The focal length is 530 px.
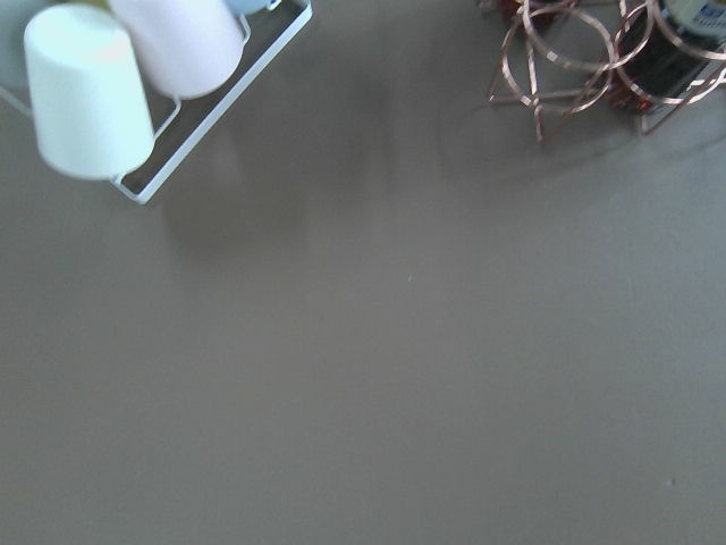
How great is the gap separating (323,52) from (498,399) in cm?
30.6

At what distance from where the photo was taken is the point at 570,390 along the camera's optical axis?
35.7 centimetres

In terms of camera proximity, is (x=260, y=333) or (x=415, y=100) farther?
(x=415, y=100)

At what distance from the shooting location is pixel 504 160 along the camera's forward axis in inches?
15.76

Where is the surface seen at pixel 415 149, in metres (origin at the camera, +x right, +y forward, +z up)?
(0.041, 0.413, 0.099)

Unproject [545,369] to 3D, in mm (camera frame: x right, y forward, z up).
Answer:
(124, 361, -64)

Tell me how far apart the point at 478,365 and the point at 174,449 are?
22.1 centimetres

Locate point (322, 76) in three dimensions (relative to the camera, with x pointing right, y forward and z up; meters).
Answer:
(-0.033, 0.434, 0.164)

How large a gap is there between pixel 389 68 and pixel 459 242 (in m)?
0.16

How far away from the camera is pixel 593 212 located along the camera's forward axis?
0.38m

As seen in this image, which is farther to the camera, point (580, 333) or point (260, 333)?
point (260, 333)

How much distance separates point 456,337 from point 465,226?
0.08 meters

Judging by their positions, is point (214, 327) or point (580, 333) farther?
point (214, 327)

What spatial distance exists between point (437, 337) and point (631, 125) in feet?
0.70

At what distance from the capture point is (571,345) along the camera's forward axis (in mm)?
362

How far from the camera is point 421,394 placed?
1.203 feet

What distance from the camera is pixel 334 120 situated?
1.398 ft

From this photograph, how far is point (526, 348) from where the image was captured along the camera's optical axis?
0.36m

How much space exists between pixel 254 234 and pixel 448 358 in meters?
0.17

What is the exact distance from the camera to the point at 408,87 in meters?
0.42

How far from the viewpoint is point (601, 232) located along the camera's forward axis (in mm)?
376
